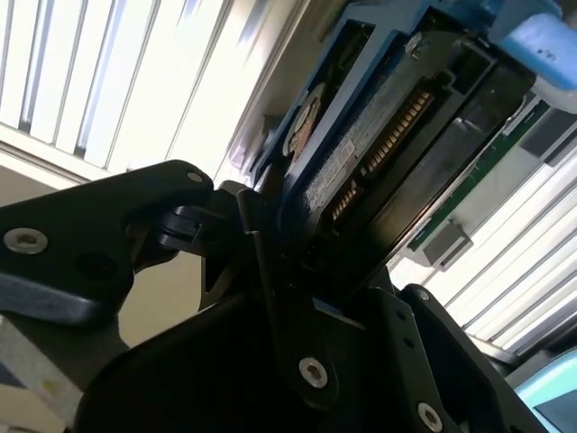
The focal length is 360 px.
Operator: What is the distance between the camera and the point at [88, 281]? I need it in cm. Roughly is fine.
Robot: Approx. 7 centimeters.
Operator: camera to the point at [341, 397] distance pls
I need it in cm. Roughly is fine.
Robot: Approx. 7 centimeters.
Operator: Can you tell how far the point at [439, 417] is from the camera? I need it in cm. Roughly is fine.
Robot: Approx. 7 centimeters.
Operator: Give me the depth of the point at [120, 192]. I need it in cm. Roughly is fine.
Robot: Approx. 9 centimeters.
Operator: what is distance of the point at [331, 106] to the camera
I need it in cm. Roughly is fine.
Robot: Approx. 13 centimeters.
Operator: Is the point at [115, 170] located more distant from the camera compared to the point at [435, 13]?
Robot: Yes.
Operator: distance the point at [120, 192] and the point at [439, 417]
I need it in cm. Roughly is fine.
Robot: Approx. 9 centimeters.
